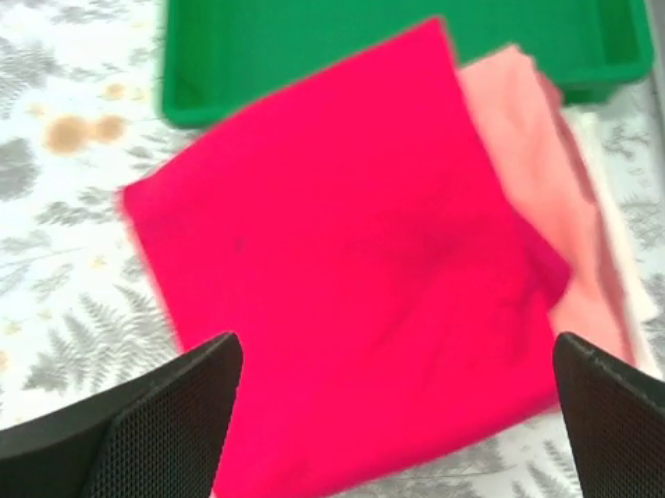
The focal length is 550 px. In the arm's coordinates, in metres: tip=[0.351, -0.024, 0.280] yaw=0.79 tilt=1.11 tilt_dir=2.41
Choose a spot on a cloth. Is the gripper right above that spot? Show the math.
Cloth: pixel (349, 237)
Going straight down, the gripper lands at: (426, 376)
Gap right in the image ≈ -0.042 m
Gap up in the image ≈ 0.077 m
Image right, in the arm's axes = (cos(yaw), sin(yaw)) = (cos(0.79), sin(0.79)) = (0.704, 0.710)
Image up, in the arm's axes = (-sin(yaw), cos(yaw)) = (-0.710, 0.704)
Move = gap right × image right + gap up × image up = -0.042 × (0.704, 0.710) + 0.077 × (-0.710, 0.704) = (-0.084, 0.024) m
New position = tip + move = (0.351, -0.024) + (-0.084, 0.024) = (0.267, 0.000) m
Distance to move = √((-0.084)² + 0.024²) = 0.087 m
Lined up (within 0.02 m)? 0.087 ≥ 0.02, so no
